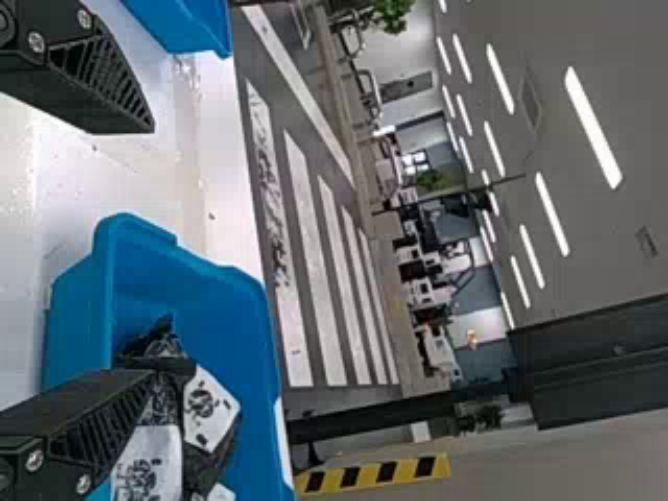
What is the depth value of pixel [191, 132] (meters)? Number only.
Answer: 0.588
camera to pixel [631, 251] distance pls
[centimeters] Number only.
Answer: 425.1
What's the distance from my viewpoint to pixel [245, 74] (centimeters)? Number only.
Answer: 337.8
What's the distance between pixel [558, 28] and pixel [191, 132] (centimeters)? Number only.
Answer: 481.9
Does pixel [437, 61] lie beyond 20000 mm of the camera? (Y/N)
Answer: N
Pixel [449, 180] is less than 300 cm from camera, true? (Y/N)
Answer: N
